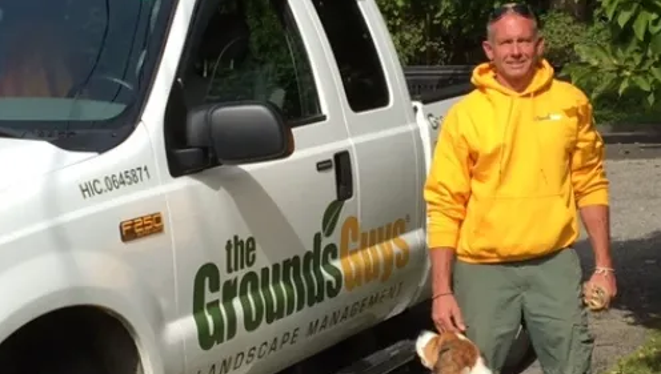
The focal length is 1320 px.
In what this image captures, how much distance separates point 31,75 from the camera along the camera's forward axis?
14.7 ft

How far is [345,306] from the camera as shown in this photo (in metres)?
5.27

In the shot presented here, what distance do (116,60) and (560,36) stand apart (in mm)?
16122

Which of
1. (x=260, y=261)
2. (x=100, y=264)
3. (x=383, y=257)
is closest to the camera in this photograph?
(x=100, y=264)

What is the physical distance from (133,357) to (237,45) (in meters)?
1.35

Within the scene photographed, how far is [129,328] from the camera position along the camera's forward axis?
13.3 ft

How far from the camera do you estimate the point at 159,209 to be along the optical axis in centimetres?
416

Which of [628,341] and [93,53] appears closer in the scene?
[93,53]

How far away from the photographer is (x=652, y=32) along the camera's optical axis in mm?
5310

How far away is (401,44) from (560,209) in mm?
16855

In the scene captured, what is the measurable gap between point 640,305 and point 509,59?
14.0 ft

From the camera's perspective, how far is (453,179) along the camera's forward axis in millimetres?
4572

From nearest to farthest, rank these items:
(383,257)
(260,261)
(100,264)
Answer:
(100,264), (260,261), (383,257)

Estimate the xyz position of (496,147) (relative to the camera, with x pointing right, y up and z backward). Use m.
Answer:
(0.56, 0.14, -4.48)

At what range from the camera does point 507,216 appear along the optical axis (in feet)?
14.9

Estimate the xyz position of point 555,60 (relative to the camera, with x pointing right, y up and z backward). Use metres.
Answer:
(3.14, 1.77, -18.54)

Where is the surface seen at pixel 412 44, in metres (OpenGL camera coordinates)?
(1.32, 2.29, -21.24)

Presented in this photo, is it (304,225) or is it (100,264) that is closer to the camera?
(100,264)

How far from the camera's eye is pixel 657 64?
17.7ft

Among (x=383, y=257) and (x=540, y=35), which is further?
(x=383, y=257)

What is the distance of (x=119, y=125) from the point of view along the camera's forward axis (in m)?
4.19

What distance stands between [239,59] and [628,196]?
8.11 m

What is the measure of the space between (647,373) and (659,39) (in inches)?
82.9
